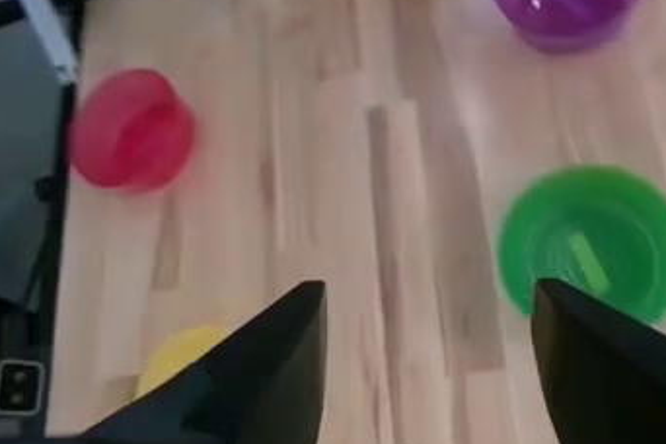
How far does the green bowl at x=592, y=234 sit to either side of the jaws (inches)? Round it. 6 inches right
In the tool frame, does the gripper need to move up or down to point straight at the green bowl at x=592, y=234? down
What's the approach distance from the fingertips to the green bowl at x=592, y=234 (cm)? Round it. 33 centimetres
